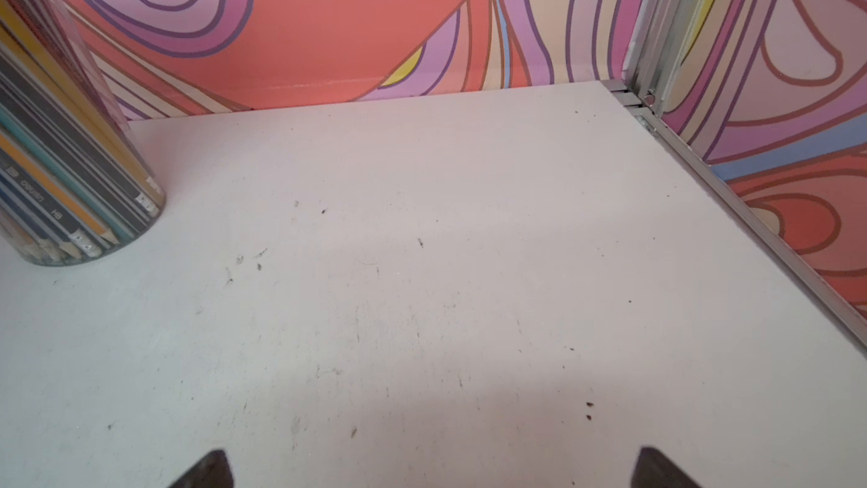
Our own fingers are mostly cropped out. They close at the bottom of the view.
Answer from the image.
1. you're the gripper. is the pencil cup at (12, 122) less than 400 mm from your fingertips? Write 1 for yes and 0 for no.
1
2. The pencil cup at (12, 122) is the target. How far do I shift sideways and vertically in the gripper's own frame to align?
left 209 mm, then up 44 mm
